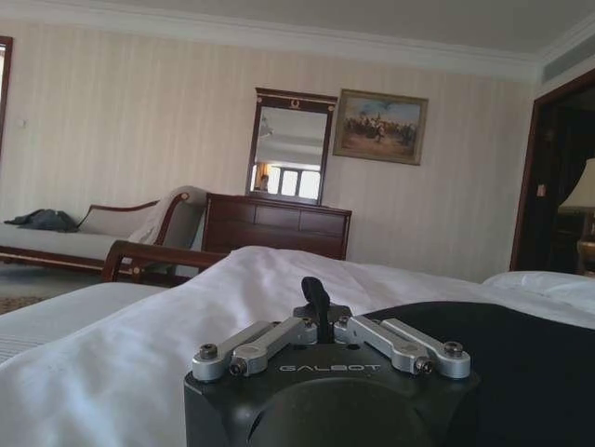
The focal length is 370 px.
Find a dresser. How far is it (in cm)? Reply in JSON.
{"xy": [238, 221], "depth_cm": 294.3}
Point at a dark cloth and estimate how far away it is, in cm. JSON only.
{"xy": [42, 219], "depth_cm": 306.9}
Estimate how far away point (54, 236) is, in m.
2.78
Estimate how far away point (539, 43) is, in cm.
309.5
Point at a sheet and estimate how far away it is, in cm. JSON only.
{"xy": [102, 386], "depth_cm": 26.6}
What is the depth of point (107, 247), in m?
2.75
